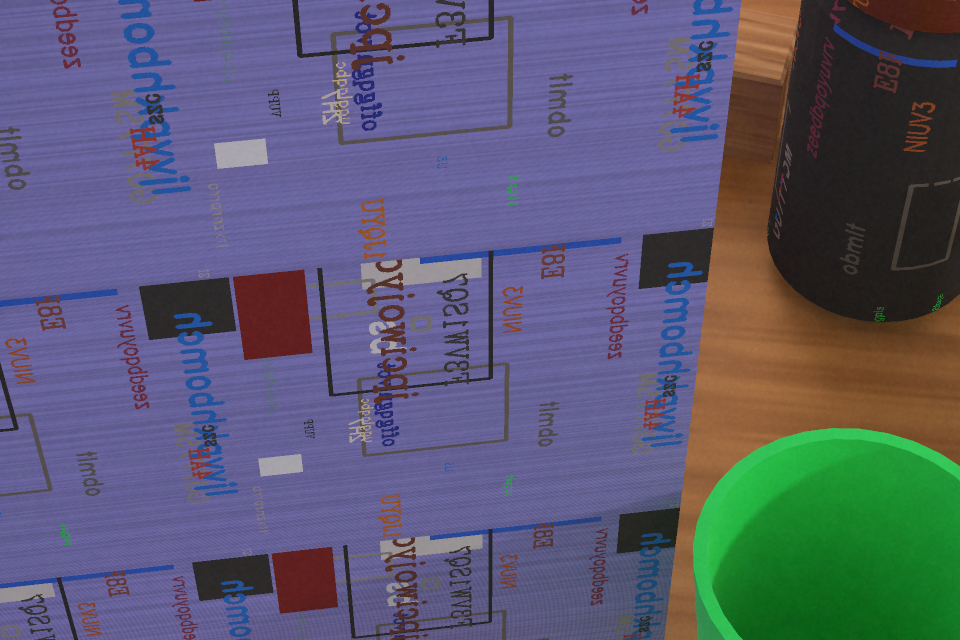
Query: The spot at <783, 89>: more than 300 mm from the lens or not? True or false?
Result: true
Query: Between the spot at <604, 21> and the spot at <844, 310>, how much farther out is the latter?
Result: 263 mm
Query: how far the spot at <663, 255> from the spot at <844, 310>
Result: 224 mm
Query: Tell me the distance from the viewpoint to the spot at <889, 162>.
Result: 586 mm
Query: What's the z-distance of the spot at <862, 266> from the camera?
Result: 620 mm
